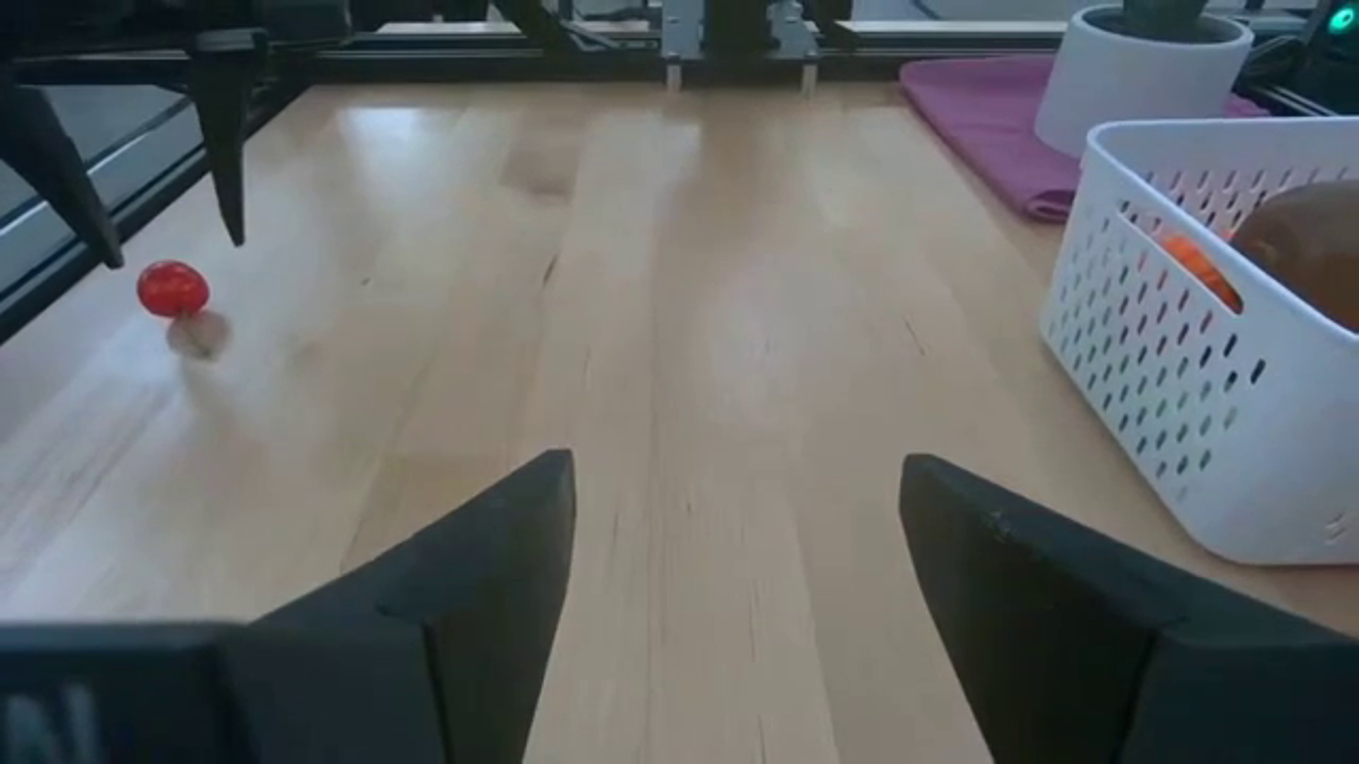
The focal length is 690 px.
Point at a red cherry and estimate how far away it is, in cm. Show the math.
Location: (173, 285)
Edges: (173, 262), (173, 317)
Size in the image = 317 - 262 = 55 px
Real size ≈ 2.4 cm
Distance = focal length × real size / size in the image = 690 × 2.4 / 55 = 30.1 cm
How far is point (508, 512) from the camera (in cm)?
8.0
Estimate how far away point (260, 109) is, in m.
0.508
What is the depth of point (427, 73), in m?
0.557
